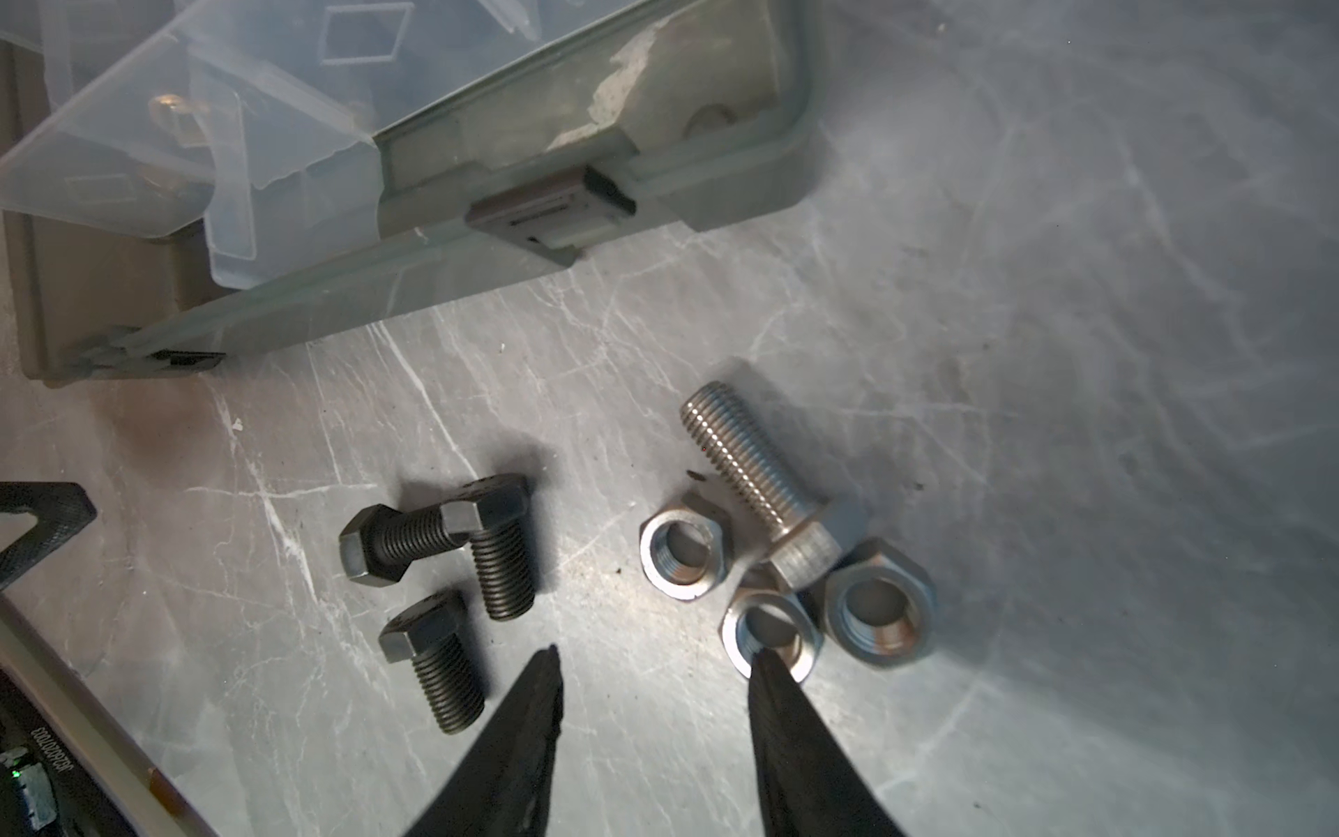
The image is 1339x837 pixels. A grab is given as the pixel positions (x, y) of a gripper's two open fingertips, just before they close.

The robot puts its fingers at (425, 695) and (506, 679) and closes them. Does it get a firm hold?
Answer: Yes

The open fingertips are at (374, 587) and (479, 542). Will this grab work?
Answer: No

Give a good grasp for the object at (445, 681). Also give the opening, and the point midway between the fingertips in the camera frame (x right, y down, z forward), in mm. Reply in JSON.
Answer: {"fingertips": [[372, 610], [535, 684]], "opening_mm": 75, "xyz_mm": [-73, 79, 166]}

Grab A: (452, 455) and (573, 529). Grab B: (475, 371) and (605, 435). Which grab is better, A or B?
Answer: A

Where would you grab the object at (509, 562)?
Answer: [[486, 439], [519, 647]]

